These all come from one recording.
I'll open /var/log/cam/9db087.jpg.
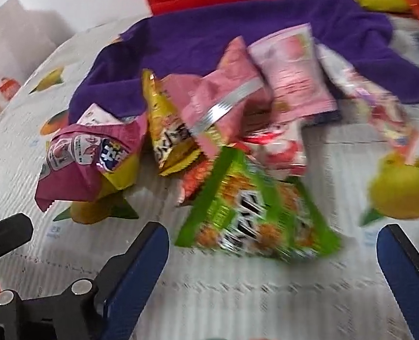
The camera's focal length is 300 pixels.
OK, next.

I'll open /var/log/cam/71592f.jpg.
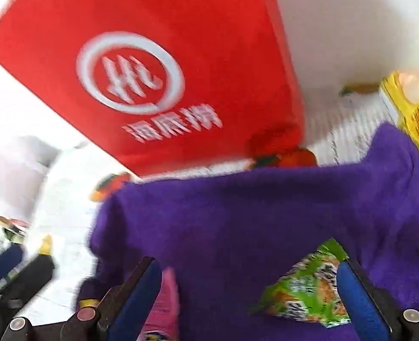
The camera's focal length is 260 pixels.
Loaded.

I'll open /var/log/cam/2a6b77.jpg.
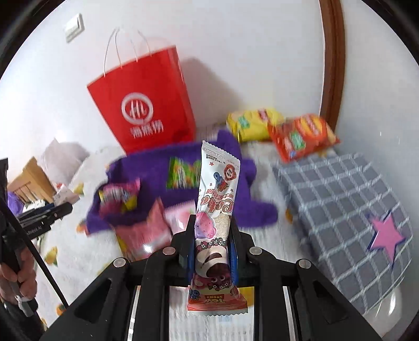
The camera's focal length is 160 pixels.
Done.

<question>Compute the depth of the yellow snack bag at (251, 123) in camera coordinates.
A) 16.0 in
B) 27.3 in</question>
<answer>A</answer>
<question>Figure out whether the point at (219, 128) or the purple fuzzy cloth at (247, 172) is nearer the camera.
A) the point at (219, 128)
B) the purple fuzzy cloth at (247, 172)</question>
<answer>B</answer>
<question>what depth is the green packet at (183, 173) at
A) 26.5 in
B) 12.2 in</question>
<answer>B</answer>
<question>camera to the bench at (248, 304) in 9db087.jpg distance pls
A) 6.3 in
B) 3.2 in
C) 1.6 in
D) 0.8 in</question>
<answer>A</answer>
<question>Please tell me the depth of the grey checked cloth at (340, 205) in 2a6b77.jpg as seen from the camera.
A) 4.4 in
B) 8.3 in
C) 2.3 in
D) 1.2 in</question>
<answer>B</answer>
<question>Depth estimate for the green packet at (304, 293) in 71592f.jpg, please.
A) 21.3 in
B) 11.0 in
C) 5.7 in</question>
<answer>C</answer>
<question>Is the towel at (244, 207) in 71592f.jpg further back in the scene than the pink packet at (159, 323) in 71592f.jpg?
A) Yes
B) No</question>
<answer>A</answer>
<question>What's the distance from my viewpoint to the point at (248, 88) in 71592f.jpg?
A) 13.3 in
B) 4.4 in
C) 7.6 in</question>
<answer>C</answer>
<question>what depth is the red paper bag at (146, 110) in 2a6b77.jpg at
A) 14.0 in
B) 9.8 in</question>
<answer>A</answer>
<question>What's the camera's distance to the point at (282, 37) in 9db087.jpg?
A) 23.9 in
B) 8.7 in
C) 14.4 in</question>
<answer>B</answer>
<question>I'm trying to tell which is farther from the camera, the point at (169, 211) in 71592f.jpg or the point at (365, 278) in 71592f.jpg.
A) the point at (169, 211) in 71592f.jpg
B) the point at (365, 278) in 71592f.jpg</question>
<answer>A</answer>
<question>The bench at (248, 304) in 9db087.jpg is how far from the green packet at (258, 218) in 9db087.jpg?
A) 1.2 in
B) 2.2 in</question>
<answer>B</answer>
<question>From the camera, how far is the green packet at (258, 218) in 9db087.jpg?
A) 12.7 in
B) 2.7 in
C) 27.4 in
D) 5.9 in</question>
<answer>D</answer>
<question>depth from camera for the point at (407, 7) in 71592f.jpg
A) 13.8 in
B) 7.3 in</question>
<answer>B</answer>
